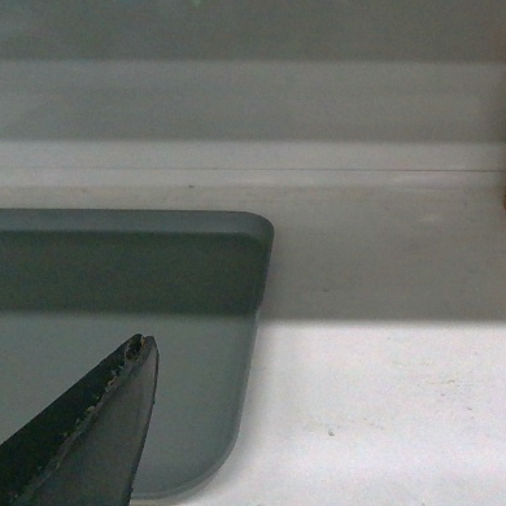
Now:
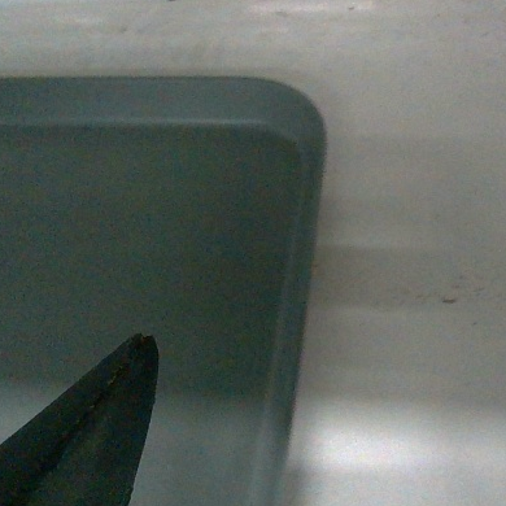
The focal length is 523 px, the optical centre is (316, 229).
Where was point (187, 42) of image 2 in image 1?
[202, 204]
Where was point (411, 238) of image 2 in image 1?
[315, 274]
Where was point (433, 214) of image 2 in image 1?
[325, 267]
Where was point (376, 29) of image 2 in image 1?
[300, 201]
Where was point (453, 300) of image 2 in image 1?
[332, 293]
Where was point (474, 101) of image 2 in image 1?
[345, 229]
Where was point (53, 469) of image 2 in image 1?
on the gripper
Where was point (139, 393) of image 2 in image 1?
on the gripper
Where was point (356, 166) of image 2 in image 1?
[290, 252]
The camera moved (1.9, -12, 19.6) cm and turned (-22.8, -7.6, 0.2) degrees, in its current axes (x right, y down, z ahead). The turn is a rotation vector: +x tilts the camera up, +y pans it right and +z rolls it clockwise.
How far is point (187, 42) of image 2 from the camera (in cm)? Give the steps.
Match in image 1: (202, 204)
Lens distortion: small
Without the rotation = (202, 204) rotated by (22.8, 7.6, -0.2) degrees = (265, -18)
Parallax in x = 265 − 187 = 78 px
Pixels from centre = 265 − 316 = -51 px
Depth = (focal length × move right − pixels from centre × move ahead) / parallax = (523 × 1.9 − (-51) × 19.6) / 78 = (993.7 − (-999.6)) / 78 = 1993.3 / 78 = 25.6 cm
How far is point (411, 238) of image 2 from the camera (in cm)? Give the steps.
Match in image 1: (315, 274)
Lens distortion: small
Without the rotation = (315, 274) rotated by (22.8, 7.6, -0.2) degrees = (387, 59)
Parallax in y = 59 − 238 = -179 px
Pixels from centre = 59 − 229 = -170 px
Depth = (focal length × move down − pixels from centre × move ahead) / parallax = (523 × (-12) − (-170) × 19.6) / (-179) = (-6276 − (-3332)) / (-179) = -2944 / (-179) = 16.4 cm
